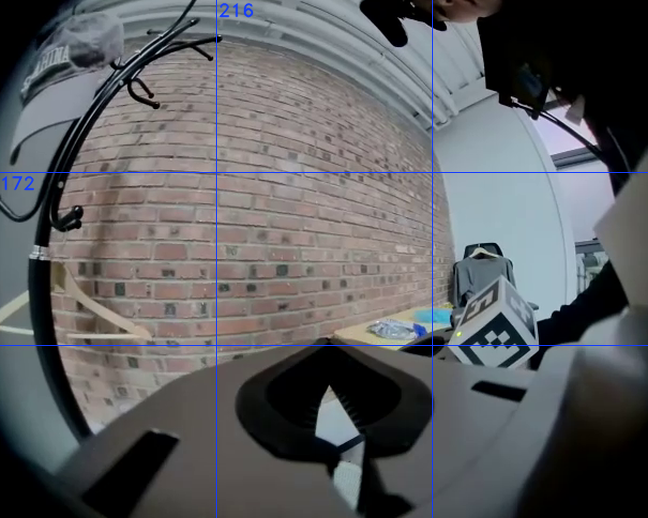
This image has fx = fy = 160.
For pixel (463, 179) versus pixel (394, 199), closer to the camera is pixel (394, 199).
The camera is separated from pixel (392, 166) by 945 millimetres.
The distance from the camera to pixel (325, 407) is 563 millimetres.
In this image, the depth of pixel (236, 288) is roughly 466 millimetres.
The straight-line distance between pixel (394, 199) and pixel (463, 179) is 1225 millimetres.
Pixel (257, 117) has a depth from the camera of 528 millimetres.
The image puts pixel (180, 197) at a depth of 393 millimetres.
